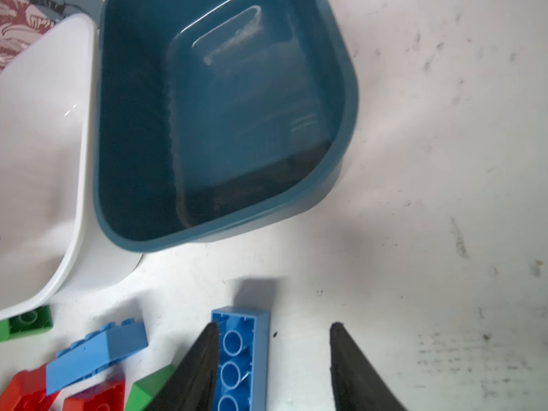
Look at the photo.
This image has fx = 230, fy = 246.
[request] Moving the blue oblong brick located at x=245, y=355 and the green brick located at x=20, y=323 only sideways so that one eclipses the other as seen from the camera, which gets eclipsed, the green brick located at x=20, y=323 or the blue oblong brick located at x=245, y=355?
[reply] the green brick
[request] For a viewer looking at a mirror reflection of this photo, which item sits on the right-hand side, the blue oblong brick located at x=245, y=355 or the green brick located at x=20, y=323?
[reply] the green brick
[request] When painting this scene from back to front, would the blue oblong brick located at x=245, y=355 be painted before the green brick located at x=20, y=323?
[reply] no
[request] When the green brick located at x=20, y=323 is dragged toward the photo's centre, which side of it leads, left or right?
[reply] right
